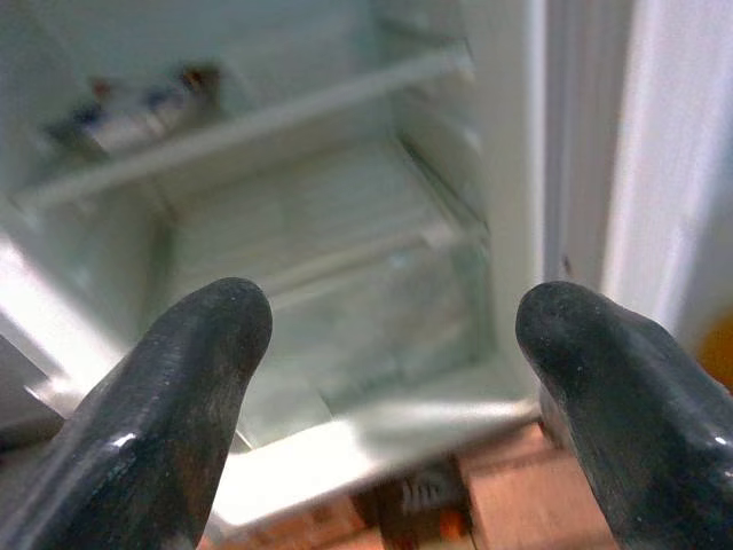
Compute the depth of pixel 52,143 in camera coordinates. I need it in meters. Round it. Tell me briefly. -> Estimated at 0.40 m.
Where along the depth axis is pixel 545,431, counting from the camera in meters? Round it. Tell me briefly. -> Estimated at 0.60 m.
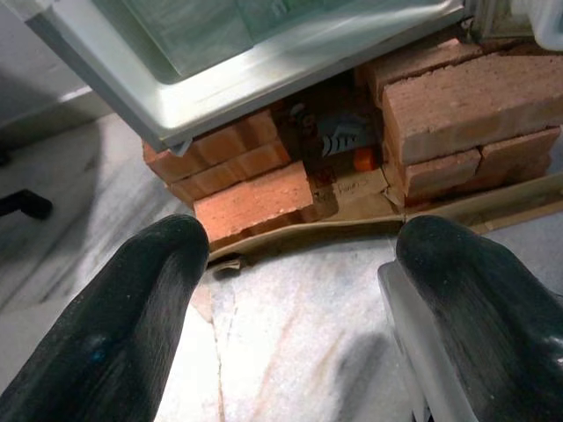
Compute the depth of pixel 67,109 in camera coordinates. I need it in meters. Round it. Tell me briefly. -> Estimated at 0.92 m.
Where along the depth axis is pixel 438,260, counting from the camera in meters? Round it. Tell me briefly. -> Estimated at 0.08 m.
